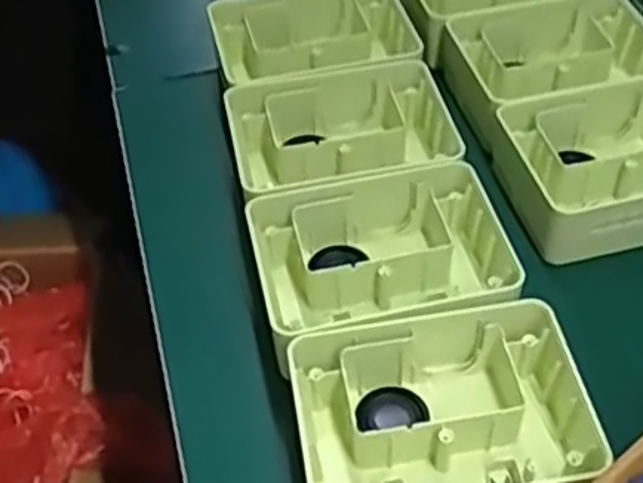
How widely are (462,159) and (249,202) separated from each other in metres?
0.133

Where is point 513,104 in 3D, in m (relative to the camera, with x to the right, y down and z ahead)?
(0.125, -0.090, 0.569)

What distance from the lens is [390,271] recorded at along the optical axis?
0.503 meters

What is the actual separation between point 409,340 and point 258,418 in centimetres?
10.6

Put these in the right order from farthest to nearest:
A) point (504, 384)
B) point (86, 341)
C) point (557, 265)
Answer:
point (86, 341)
point (557, 265)
point (504, 384)

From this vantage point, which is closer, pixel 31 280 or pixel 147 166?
pixel 147 166

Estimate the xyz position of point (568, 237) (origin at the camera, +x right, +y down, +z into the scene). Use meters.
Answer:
(0.149, -0.002, 0.524)

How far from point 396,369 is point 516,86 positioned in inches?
9.88

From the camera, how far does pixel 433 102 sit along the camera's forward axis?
0.596 m

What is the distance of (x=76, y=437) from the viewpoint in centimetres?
88.1

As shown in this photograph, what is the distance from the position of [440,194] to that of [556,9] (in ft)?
0.713

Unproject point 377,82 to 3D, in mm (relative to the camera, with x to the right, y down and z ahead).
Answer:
(39, -111, 608)

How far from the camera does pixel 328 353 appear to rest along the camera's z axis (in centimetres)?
45.6

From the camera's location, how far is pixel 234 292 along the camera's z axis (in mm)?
563

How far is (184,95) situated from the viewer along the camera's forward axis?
689 millimetres

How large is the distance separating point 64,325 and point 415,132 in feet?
1.937

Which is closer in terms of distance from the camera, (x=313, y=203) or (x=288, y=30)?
(x=313, y=203)

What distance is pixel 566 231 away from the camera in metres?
0.520

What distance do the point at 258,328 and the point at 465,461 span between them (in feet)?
0.495

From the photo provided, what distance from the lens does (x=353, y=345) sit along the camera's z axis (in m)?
0.456

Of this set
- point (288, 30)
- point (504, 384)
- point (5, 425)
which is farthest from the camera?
point (5, 425)

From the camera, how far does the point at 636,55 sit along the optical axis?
0.637m

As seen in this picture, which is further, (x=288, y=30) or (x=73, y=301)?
(x=73, y=301)
